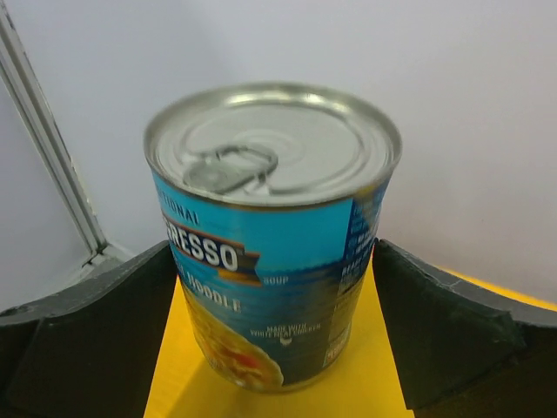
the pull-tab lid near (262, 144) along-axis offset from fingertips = 0.006 m.
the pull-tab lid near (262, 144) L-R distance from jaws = Left 0.003 m.
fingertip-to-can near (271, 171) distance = 0.057 m.
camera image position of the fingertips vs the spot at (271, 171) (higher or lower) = Lower.
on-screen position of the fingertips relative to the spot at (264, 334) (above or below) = Above.
